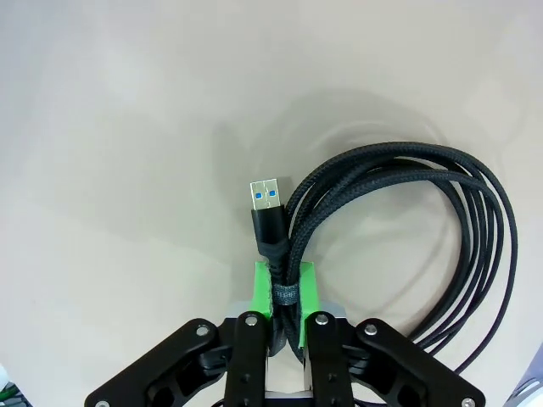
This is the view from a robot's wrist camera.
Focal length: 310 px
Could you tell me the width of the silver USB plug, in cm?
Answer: 1.1cm.
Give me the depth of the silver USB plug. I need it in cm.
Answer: 12.7cm.
